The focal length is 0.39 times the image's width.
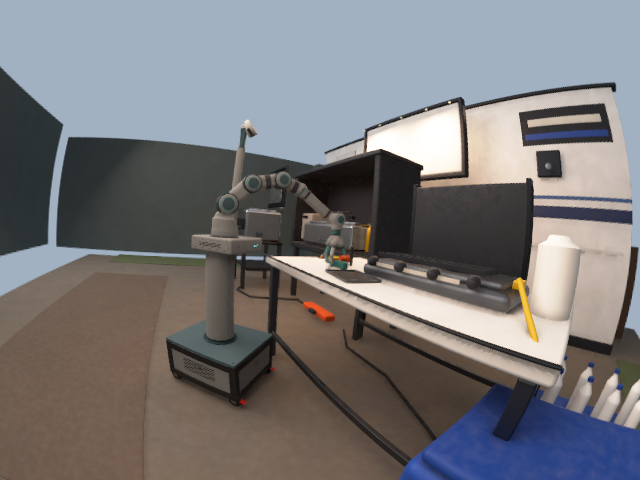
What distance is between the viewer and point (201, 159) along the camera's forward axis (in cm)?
603.1

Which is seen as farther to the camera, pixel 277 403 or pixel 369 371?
pixel 369 371

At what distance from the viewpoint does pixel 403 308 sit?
2.521 ft

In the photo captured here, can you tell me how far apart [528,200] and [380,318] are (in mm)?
913

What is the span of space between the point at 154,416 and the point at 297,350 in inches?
48.48

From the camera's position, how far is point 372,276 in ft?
4.101

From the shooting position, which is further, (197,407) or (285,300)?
(285,300)

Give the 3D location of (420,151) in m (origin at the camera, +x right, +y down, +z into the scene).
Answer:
(1.427, -1.256, 3.190)

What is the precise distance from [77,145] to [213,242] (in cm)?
710.1

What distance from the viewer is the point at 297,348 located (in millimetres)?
1914

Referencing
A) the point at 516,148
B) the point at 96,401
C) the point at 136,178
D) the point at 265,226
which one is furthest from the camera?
the point at 136,178

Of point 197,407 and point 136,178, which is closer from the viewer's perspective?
point 197,407

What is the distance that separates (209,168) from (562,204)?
290.23 inches

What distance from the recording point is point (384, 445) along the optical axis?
0.698m

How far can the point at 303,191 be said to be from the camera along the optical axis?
147.5 cm

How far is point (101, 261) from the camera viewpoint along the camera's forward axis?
3.660 metres

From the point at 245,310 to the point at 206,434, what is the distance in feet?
6.089

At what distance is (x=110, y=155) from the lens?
467.2cm

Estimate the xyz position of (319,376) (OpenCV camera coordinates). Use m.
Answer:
(-0.003, 0.928, 1.521)

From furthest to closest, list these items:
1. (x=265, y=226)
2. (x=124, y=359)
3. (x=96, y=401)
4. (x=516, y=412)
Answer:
(x=265, y=226) → (x=124, y=359) → (x=96, y=401) → (x=516, y=412)

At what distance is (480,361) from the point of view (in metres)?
0.461

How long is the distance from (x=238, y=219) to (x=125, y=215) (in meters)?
4.029

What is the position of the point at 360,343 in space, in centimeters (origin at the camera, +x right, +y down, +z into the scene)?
(36.5, 93.2, 209.4)
